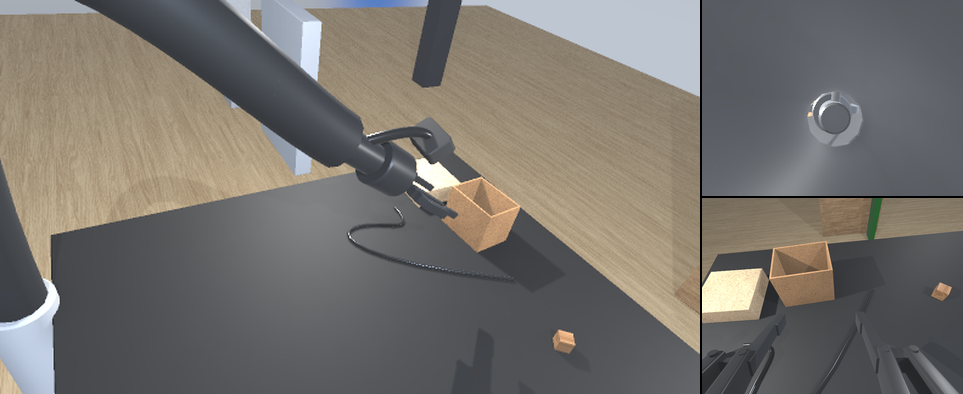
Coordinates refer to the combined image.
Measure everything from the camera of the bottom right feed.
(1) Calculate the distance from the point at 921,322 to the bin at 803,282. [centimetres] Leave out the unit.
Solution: 21.8
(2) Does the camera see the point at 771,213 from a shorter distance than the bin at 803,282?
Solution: No
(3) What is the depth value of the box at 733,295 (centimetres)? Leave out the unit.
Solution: 27.1
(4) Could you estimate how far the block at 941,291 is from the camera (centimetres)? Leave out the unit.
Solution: 27.5
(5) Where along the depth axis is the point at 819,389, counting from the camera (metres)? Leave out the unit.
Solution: 0.209
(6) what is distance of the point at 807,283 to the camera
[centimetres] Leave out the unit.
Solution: 25.0
